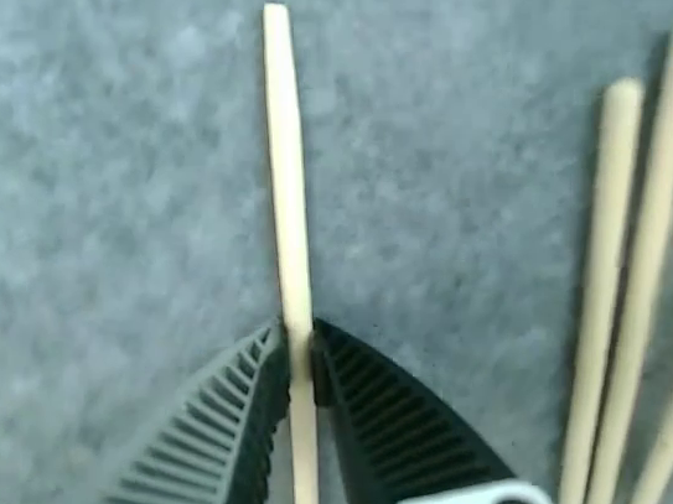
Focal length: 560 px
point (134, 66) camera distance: 101mm
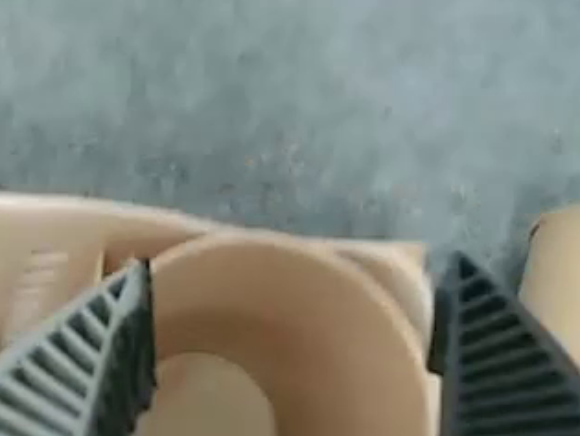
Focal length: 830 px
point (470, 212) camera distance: 403mm
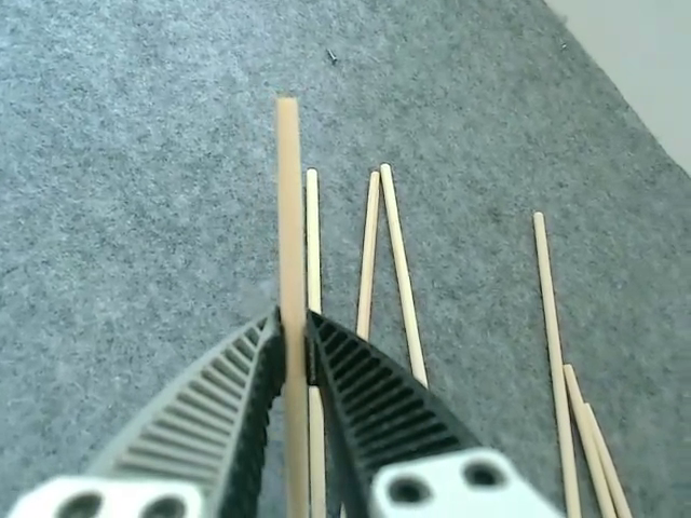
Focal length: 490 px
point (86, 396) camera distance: 181mm
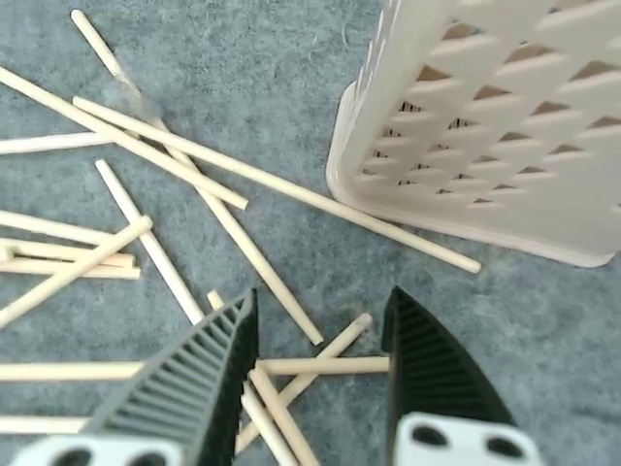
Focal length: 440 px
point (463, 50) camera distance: 109mm
